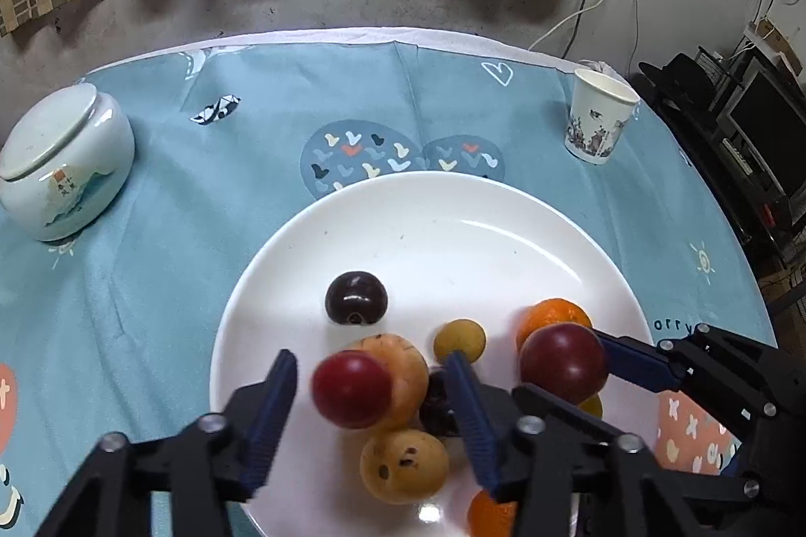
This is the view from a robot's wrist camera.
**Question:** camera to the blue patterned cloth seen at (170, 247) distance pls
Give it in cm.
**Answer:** I'd say 21.0 centimeters.

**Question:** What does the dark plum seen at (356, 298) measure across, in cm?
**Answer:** That'd be about 3.2 centimeters.

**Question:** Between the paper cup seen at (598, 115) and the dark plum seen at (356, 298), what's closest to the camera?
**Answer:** The dark plum, it seems.

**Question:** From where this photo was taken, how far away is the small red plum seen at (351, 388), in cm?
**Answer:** I'd say 12.8 centimeters.

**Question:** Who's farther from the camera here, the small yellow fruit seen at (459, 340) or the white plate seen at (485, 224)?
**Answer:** The farther one is the white plate.

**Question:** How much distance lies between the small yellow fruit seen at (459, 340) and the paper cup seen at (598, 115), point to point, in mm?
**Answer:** roughly 257 millimeters

